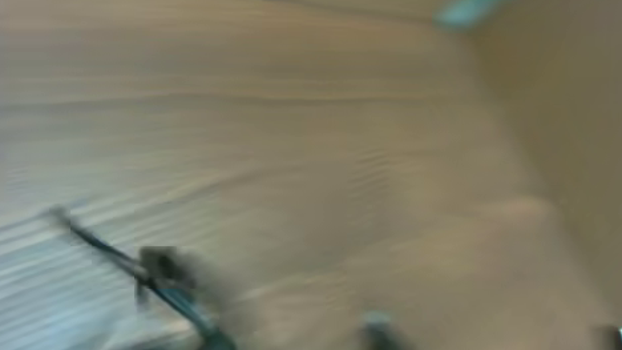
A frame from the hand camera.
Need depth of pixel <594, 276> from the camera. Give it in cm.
74.0

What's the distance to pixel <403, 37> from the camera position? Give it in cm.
73.8

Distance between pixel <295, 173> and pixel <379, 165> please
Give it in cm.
13.3

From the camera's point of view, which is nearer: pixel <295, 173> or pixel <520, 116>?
pixel <295, 173>

